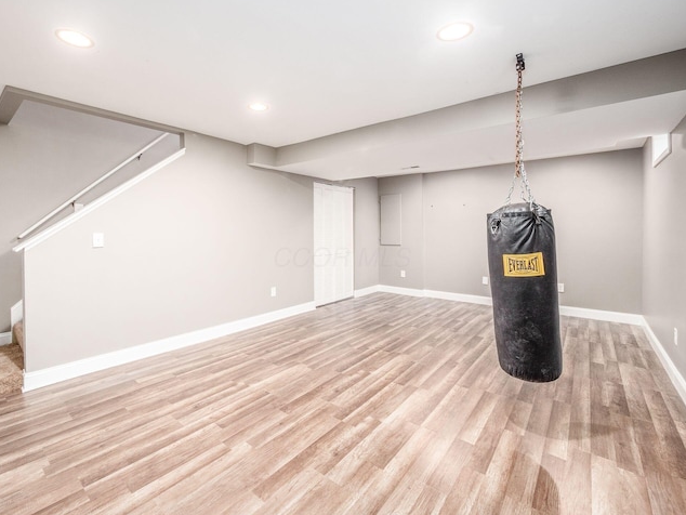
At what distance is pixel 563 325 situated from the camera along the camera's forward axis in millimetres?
4350

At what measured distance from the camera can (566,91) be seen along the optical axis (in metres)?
2.43

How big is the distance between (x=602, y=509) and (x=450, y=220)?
15.8 feet

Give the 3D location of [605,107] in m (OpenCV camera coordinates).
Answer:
(1.93, -1.11, 2.36)

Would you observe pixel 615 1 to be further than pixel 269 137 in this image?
No

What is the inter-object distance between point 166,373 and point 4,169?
2.75m

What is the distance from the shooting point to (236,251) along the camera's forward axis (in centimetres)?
413

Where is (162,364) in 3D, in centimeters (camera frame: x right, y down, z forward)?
(-177, 105, 315)

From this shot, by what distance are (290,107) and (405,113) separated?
1.09m

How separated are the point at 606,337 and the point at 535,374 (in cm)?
311

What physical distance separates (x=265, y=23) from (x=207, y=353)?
119 inches

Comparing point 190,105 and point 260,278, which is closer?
point 190,105

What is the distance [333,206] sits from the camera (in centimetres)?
576

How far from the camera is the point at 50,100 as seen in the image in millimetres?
2657

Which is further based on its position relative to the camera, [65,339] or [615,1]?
[65,339]

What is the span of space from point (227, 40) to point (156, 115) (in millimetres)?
1621

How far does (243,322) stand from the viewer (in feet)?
13.9

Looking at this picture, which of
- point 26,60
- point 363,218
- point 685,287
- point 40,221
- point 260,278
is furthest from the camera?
point 363,218

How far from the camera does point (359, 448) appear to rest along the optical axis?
189cm

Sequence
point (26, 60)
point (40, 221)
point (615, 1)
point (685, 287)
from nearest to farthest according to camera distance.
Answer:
point (615, 1), point (26, 60), point (685, 287), point (40, 221)

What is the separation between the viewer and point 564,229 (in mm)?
4764

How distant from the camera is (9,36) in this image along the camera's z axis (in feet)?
5.97

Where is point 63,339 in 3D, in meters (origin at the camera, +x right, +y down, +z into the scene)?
(-2.47, 0.72, 2.82)
